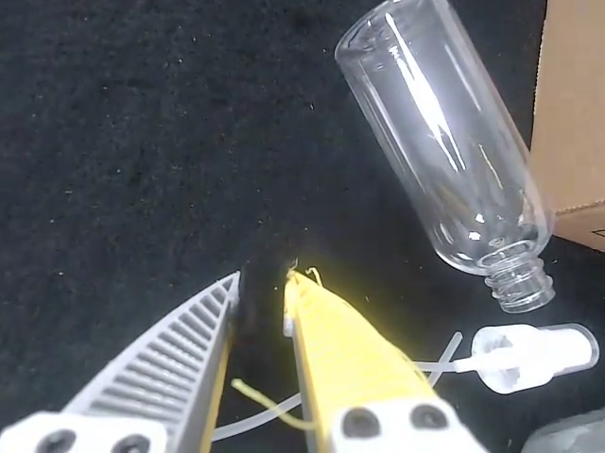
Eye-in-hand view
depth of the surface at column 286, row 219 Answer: By my estimate, the surface at column 286, row 219 is 160 millimetres from the camera.
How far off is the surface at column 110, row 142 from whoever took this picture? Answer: The picture puts the surface at column 110, row 142 at a depth of 151 millimetres.
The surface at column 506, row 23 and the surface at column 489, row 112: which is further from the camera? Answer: Given the surface at column 506, row 23 and the surface at column 489, row 112, the farther one from the lens is the surface at column 506, row 23.
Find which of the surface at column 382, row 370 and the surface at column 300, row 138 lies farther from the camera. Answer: Between the surface at column 300, row 138 and the surface at column 382, row 370, the one that lies farther from the camera is the surface at column 300, row 138.
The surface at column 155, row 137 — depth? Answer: The depth at the surface at column 155, row 137 is 155 millimetres.
